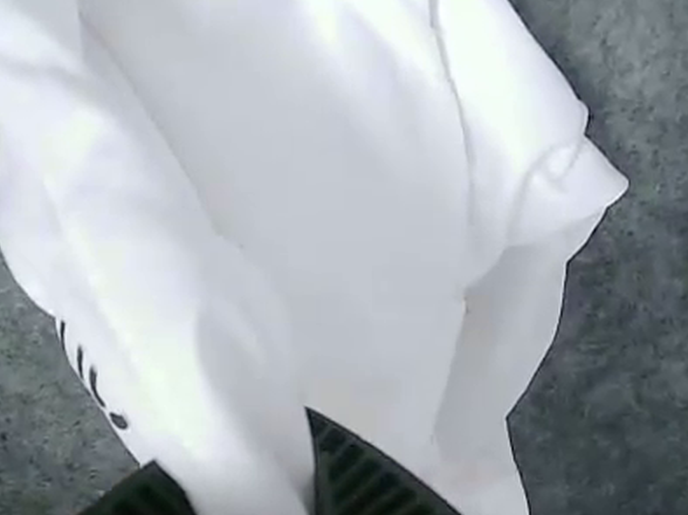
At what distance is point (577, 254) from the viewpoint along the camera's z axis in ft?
0.73

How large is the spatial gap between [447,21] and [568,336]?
0.10 meters

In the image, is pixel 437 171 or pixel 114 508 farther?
pixel 437 171

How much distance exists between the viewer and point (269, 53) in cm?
17.7

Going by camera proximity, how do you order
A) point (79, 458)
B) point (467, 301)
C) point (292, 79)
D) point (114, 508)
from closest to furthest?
point (114, 508) → point (292, 79) → point (467, 301) → point (79, 458)

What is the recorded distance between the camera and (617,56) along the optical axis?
20.7 cm

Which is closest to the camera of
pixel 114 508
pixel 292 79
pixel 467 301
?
pixel 114 508

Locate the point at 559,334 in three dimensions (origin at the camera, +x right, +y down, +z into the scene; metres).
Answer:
(0.063, 0.023, 0.230)

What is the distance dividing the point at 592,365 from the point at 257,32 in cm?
13.7

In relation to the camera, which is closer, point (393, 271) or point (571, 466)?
point (393, 271)

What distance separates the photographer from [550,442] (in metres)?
0.24

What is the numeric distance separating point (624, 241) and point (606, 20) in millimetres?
60

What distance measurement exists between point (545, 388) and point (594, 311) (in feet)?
0.09

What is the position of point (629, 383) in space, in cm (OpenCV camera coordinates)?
(8.6, 3.8, 23.6)

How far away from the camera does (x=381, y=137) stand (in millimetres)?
184

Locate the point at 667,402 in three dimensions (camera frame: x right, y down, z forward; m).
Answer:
(0.099, 0.044, 0.239)

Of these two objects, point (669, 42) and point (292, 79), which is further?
point (669, 42)

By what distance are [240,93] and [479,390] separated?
0.10m

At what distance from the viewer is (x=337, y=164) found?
0.18 metres

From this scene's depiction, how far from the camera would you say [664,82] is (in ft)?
0.69

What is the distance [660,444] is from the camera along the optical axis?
0.800 feet

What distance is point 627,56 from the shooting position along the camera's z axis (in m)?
0.21

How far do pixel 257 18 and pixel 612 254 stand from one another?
118 mm
